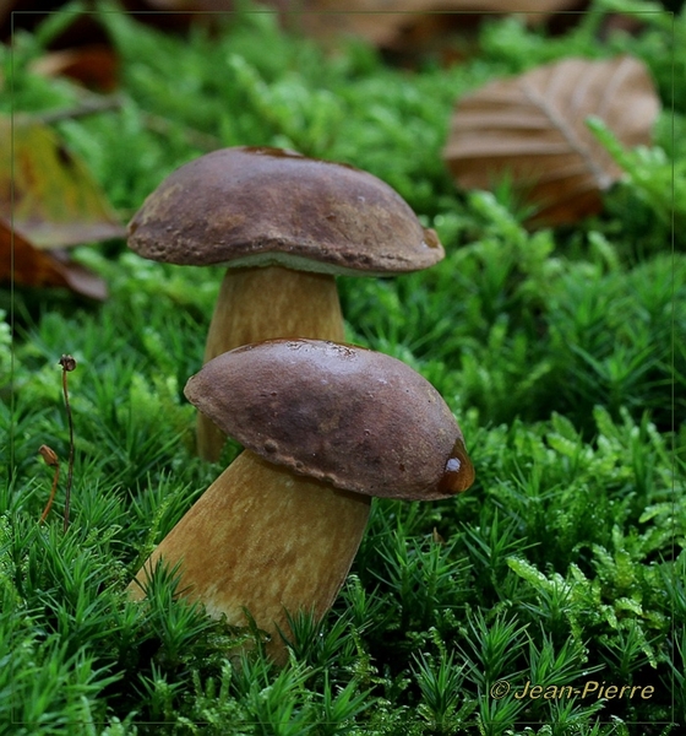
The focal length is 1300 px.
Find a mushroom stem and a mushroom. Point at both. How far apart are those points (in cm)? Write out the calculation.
Mushroom stem: at (263, 546), depth: about 25.4 cm
Mushroom: at (305, 475), depth: about 24.2 cm
Gap in the image plane: about 1.7 cm
Depth gap = 25.4 - 24.2 = 1.2 cm
Total distance = sqrt(gap in the image plane^2 + depth gap^2) = sqrt(1.7^2 + 1.2^2) = 2.1 cm
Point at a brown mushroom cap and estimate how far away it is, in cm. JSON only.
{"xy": [281, 216], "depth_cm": 27.1}
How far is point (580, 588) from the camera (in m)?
0.270
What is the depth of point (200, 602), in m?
0.252
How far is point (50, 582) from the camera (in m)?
0.251
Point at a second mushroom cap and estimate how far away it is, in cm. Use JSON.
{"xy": [337, 416], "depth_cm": 23.8}
